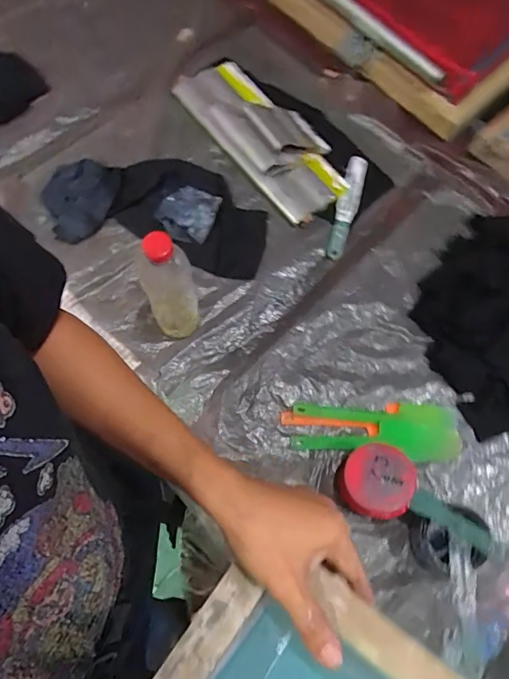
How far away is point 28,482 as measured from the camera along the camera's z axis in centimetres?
26.5

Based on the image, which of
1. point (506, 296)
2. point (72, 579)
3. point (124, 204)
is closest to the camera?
point (72, 579)

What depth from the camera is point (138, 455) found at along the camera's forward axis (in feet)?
1.25

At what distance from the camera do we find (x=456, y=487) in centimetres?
65.9

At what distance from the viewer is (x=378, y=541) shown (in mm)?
632

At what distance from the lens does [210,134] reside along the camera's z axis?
0.84 metres

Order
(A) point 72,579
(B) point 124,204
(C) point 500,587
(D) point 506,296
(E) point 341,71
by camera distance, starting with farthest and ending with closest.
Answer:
(E) point 341,71
(B) point 124,204
(D) point 506,296
(C) point 500,587
(A) point 72,579

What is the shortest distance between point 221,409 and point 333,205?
0.41 meters

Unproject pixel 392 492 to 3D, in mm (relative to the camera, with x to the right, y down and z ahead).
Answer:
(178, 197, 583)

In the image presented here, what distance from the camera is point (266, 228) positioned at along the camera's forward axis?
79.4 cm

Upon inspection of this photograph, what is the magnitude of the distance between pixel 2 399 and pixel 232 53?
102.6 centimetres

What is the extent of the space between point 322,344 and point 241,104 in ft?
1.51

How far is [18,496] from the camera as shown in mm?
256

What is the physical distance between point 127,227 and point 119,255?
2.20 inches

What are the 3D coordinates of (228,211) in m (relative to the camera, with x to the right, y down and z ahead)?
(-0.045, -0.222, 0.802)

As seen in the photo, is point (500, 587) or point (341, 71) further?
point (341, 71)

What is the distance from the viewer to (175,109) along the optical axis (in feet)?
2.97

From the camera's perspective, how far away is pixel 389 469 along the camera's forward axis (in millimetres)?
591

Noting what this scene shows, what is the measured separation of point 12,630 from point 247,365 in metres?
0.47

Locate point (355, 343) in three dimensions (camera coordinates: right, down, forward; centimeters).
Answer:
(16.2, 0.7, 72.9)

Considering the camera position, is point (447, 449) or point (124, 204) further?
point (124, 204)

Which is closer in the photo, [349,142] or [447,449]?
[447,449]

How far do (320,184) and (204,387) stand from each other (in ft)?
1.37
